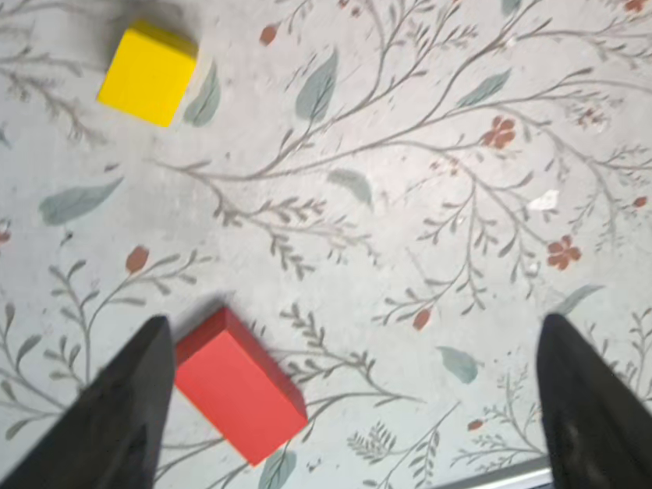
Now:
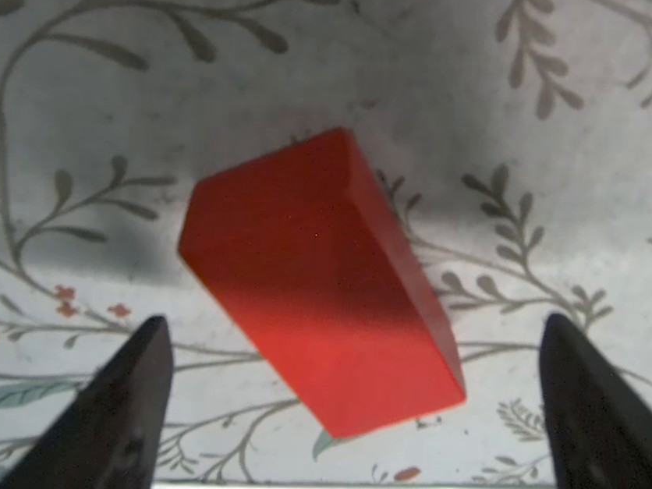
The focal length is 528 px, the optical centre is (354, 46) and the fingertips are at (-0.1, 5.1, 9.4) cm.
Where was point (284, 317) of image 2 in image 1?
[216, 400]
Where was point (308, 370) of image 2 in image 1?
[230, 424]
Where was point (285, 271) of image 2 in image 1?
[210, 373]
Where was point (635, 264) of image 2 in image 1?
[372, 333]
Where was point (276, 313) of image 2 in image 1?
[210, 395]
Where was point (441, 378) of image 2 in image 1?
[295, 416]
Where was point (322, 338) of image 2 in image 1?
[232, 404]
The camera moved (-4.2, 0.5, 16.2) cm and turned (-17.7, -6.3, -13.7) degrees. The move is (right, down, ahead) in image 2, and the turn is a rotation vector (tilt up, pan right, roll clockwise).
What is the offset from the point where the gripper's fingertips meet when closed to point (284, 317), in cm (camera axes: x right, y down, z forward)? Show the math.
In image 1: (216, 400)
Lens distortion: small, but non-square pixels can throw off triangulation
Depth by eye ≈ 8.9 cm
Right of the camera ≈ -1.2 cm
Down from the camera ≈ 4.3 cm
Offset = (right, down, depth) - fingertips = (-1.2, 4.3, 8.9) - (-0.1, 5.1, 9.4) = (-1.1, -0.8, -0.5) cm
Would the fingertips close on that exact spot? yes
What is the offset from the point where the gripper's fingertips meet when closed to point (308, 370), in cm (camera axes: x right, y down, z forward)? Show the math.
In image 1: (230, 424)
Lens distortion: small, but non-square pixels can throw off triangulation
Depth by eye ≈ 9.7 cm
Right of the camera ≈ -0.9 cm
Down from the camera ≈ 5.6 cm
Offset = (right, down, depth) - fingertips = (-0.9, 5.6, 9.7) - (-0.1, 5.1, 9.4) = (-0.8, 0.5, 0.3) cm
Would the fingertips close on that exact spot? yes
